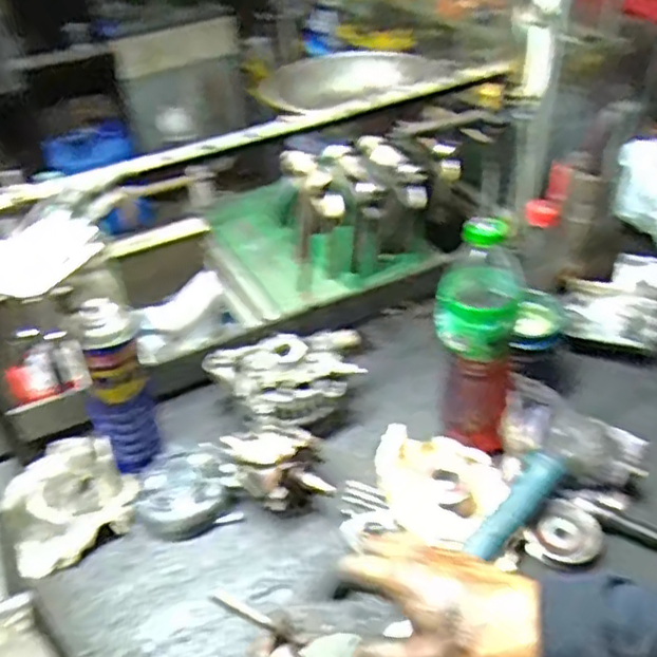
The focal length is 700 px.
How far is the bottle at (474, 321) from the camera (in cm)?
73.2
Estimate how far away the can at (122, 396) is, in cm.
70.1
